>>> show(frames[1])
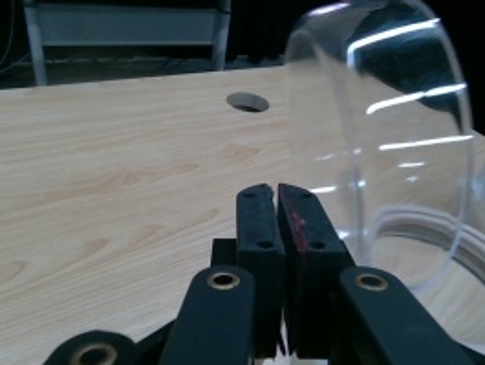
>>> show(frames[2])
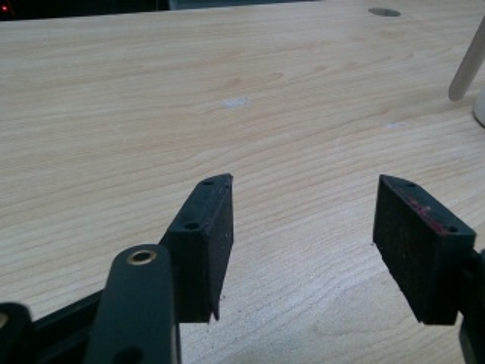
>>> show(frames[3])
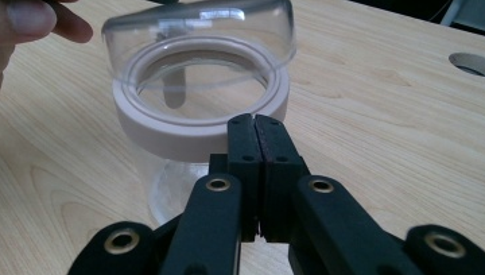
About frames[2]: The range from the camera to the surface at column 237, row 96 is twenty-seven centimetres.
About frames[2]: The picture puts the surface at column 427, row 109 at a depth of twenty-six centimetres.
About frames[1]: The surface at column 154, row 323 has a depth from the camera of twenty-two centimetres.
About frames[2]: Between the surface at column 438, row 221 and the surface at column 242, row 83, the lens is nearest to the surface at column 438, row 221.
